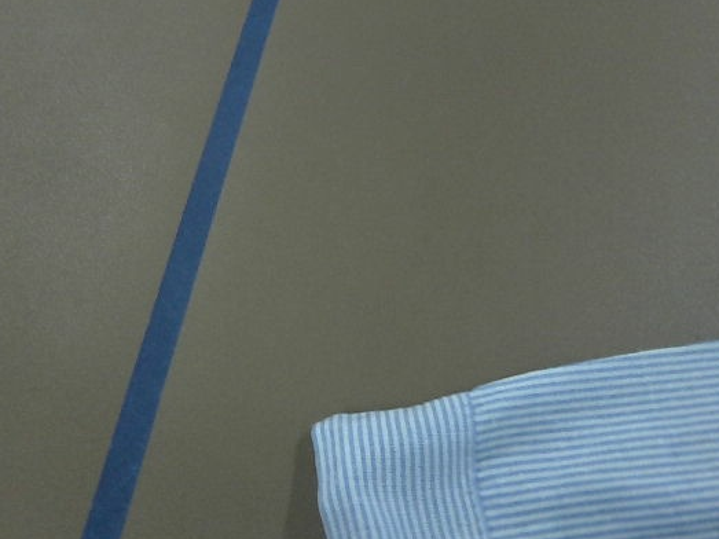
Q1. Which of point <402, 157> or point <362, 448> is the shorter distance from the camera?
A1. Point <362, 448>.

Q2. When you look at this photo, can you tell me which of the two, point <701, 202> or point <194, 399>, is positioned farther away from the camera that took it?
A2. Point <701, 202>.

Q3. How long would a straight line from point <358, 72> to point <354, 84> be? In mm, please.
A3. 6 mm.

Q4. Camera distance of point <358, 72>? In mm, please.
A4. 235 mm.

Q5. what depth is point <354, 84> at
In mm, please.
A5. 233 mm.

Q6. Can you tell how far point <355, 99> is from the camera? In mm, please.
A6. 230 mm.

